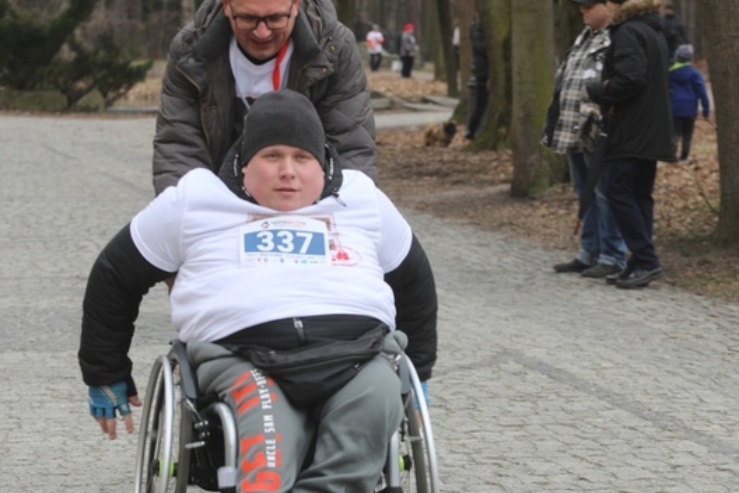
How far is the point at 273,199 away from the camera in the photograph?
4466 mm

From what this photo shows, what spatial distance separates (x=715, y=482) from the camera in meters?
5.93

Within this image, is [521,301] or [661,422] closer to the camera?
[661,422]

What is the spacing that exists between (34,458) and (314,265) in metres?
2.25

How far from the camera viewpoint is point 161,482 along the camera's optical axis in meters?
4.20

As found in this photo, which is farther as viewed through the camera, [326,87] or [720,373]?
[720,373]

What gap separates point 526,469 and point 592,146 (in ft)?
17.3

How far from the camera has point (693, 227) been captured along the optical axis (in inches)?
513

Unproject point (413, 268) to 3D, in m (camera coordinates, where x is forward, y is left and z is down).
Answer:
(4.69, -0.13, 0.06)

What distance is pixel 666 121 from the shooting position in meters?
10.7

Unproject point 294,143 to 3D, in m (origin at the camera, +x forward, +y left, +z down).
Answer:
(4.46, 0.20, -0.28)

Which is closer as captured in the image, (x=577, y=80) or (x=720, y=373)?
(x=720, y=373)

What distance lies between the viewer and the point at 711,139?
21969mm

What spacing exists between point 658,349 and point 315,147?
455 cm

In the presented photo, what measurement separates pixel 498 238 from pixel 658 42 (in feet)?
10.5

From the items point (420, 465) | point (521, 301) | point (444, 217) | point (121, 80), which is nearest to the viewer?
point (420, 465)

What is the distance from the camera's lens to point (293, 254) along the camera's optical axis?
440 cm

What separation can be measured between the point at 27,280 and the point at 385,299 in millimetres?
6688

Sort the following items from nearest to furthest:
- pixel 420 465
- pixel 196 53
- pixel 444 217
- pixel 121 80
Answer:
pixel 420 465 < pixel 196 53 < pixel 444 217 < pixel 121 80

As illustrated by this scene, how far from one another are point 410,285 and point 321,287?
0.45 m

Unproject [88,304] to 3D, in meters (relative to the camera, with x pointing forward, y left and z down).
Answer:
(4.66, 0.80, 0.17)

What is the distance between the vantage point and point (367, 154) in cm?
515

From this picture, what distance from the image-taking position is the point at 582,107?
1103 centimetres
